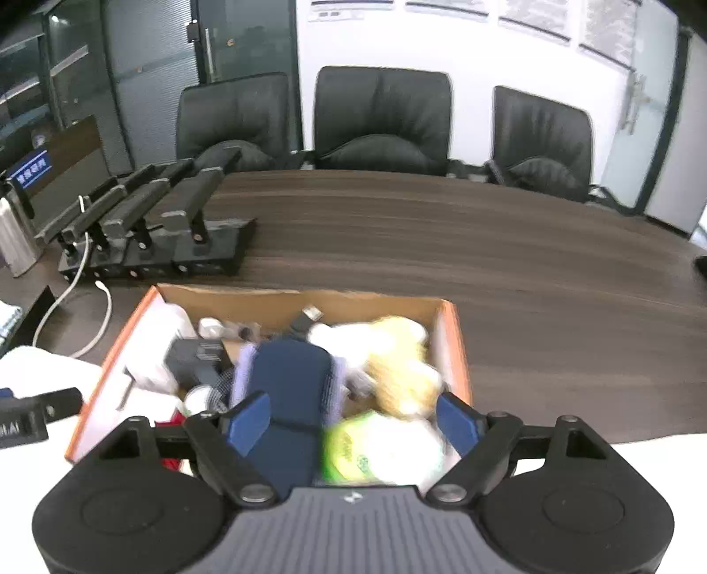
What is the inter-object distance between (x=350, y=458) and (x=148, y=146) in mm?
3588

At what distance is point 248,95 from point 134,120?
2.501 m

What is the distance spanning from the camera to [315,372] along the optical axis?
0.252 m

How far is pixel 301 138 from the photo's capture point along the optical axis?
2.277m

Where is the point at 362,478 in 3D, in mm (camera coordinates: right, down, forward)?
(5, 112, 211)

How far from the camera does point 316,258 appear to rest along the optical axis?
1.513ft

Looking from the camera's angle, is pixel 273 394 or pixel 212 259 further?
pixel 212 259

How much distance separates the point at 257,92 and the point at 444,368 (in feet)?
3.918

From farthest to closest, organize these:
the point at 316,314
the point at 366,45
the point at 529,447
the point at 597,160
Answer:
the point at 597,160
the point at 366,45
the point at 316,314
the point at 529,447

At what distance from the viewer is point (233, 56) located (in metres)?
1.872

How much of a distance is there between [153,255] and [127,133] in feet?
11.037

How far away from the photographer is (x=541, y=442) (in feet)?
0.268

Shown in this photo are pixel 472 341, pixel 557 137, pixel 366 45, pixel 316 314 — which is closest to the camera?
pixel 316 314

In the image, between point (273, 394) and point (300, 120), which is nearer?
point (273, 394)

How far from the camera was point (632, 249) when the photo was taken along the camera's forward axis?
1.684 feet

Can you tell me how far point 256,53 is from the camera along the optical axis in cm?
185.4

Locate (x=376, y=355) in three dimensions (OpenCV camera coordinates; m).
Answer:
(0.019, 0.033, 0.286)

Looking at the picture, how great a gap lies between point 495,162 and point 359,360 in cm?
112.2

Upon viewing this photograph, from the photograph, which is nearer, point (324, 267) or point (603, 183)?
point (324, 267)

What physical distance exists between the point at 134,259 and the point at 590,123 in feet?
5.205

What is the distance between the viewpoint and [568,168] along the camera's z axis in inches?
41.03

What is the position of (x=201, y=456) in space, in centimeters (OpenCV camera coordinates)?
(-3.8, 3.4, 7.0)

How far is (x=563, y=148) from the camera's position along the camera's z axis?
1002 millimetres
